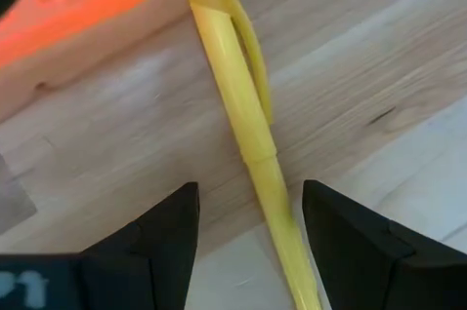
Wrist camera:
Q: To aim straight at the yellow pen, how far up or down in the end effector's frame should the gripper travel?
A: 58 mm up
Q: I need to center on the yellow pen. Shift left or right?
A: left
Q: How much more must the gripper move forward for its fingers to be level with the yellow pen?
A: 15 mm
